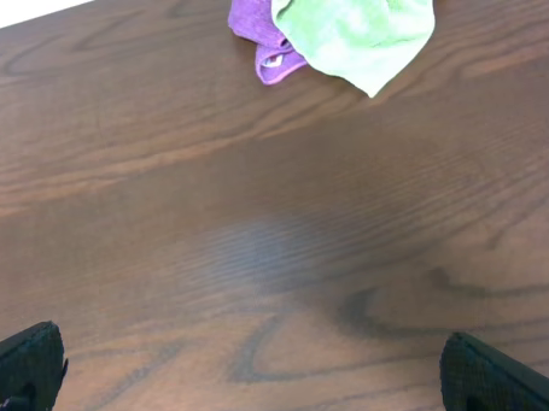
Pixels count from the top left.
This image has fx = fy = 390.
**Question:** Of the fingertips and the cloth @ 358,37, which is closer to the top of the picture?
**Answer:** The cloth @ 358,37

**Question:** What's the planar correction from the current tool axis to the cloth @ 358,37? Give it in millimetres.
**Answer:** Right: 115 millimetres; up: 71 millimetres

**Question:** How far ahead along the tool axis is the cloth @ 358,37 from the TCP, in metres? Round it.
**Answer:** 0.39 metres

